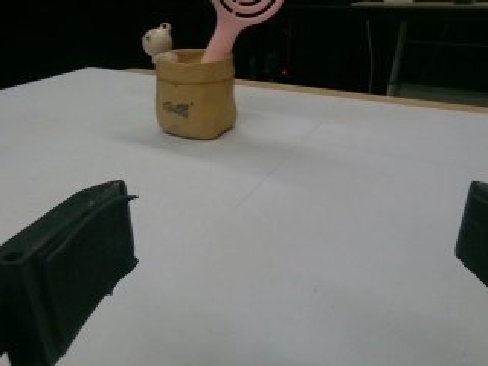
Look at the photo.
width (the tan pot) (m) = 0.077
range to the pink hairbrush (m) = 0.307
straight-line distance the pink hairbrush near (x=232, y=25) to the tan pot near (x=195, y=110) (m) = 0.086
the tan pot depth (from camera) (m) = 0.316
